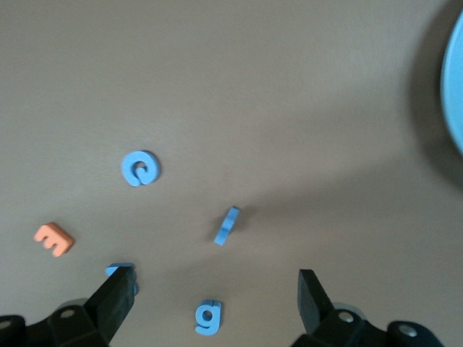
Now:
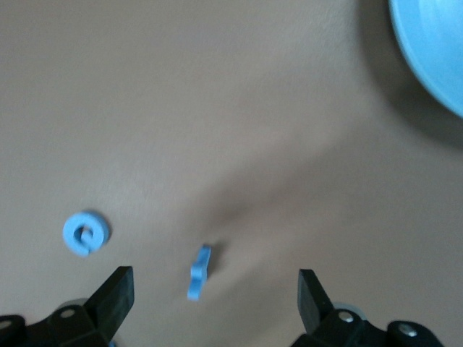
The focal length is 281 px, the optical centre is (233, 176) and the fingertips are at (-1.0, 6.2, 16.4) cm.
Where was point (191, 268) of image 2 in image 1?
[225, 220]
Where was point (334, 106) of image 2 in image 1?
[375, 141]
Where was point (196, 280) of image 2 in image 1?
[225, 229]
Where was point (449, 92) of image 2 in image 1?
out of view
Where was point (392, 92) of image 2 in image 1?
[426, 141]
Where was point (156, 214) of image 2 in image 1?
[202, 170]
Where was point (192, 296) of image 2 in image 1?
[218, 242]
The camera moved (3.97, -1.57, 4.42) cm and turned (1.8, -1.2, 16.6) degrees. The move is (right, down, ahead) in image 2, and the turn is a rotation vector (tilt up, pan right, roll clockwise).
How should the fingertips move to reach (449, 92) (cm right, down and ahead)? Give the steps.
Match in image 1: out of view, so can't triangulate
Depth by eye ≈ 17.1 cm
Right of the camera ≈ 13.3 cm
Down from the camera ≈ -5.2 cm
Offset = (right, down, depth) - fingertips = (13.3, -5.2, 17.1) - (-1.0, 6.2, 16.4) = (14.3, -11.4, 0.7) cm
Between the fingers? no
